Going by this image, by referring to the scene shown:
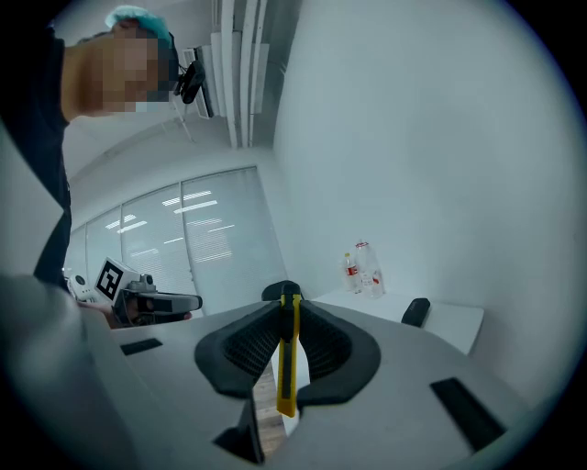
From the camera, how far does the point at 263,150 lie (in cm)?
198.3

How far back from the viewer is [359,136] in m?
0.52

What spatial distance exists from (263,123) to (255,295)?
8.747 feet

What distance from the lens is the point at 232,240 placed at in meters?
1.66

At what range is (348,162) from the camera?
647mm

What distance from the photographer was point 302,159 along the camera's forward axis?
113.9 centimetres

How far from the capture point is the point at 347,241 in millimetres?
822

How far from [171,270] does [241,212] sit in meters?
1.20

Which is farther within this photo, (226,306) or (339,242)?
(226,306)

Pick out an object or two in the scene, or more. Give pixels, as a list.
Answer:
- yellow utility knife (286, 359)

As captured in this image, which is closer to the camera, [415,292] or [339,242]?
[415,292]

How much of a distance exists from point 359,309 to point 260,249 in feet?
4.50

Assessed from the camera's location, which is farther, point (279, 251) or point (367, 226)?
point (279, 251)

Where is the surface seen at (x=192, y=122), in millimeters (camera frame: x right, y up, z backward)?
(-1773, 1968, -1727)

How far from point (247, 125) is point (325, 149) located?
141.9 centimetres

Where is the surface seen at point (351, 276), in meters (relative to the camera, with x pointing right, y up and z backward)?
(0.352, -0.256, -0.768)

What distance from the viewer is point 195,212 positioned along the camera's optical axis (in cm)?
161.2

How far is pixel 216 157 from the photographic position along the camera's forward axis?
1.79 m
